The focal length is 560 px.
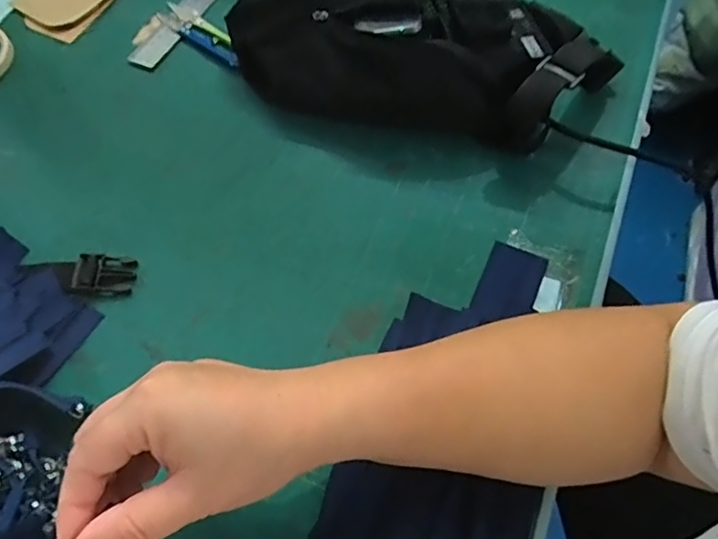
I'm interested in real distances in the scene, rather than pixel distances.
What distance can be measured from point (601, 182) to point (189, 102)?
1.138ft

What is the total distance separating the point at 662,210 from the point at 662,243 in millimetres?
89

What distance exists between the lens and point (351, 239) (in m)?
0.418

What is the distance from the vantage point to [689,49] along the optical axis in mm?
1165

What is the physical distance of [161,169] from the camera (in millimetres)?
459

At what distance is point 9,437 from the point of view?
0.341 m

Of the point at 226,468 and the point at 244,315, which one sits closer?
the point at 226,468

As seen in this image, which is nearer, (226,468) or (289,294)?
(226,468)

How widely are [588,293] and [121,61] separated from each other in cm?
45.0

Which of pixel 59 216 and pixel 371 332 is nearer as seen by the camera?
pixel 371 332

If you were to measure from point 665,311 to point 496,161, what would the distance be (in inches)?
6.80

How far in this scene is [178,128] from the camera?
0.473 metres

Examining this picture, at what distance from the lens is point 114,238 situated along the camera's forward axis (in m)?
0.431

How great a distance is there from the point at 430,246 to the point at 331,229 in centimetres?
7.5

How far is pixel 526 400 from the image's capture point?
28.2cm

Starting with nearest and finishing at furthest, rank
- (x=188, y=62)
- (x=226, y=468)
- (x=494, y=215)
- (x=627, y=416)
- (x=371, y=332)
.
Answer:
(x=226, y=468)
(x=627, y=416)
(x=371, y=332)
(x=494, y=215)
(x=188, y=62)

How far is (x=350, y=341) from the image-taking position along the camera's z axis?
380 mm

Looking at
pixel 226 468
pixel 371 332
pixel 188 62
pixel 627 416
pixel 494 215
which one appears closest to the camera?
pixel 226 468

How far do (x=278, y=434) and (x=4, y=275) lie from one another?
266 millimetres

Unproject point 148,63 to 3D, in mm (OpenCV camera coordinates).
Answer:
(-191, -187, 513)

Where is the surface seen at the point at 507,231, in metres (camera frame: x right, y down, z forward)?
(0.110, -0.028, 0.415)

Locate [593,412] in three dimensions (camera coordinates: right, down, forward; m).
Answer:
(0.120, 0.073, 0.287)

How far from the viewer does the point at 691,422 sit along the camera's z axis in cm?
27.2
